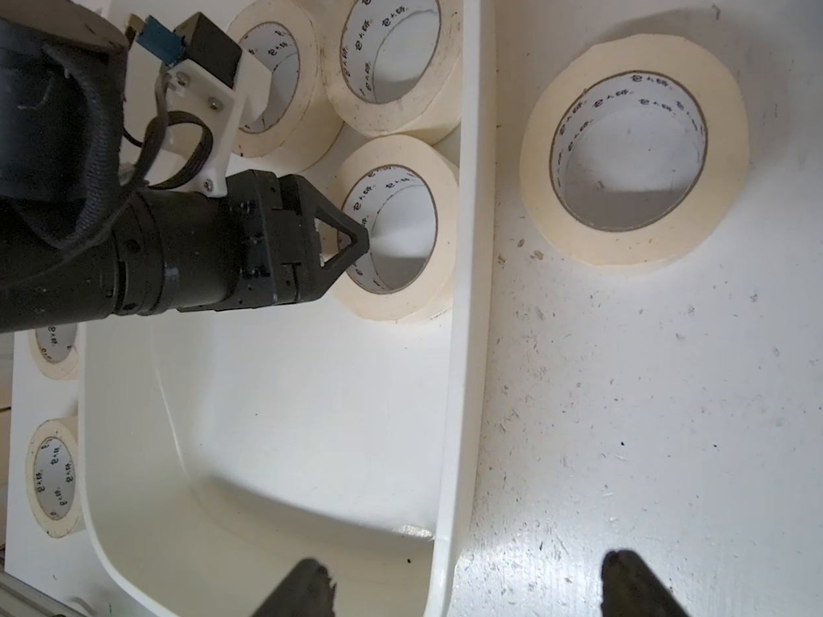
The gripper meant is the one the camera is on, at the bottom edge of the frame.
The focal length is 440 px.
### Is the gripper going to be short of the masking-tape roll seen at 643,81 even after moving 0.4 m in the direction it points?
no

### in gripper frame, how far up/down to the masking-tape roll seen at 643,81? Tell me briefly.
The gripper should go 0.10 m up.

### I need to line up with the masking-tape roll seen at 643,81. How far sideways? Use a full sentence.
The TCP must translate sideways to align with the masking-tape roll seen at 643,81, by 0.10 m right.

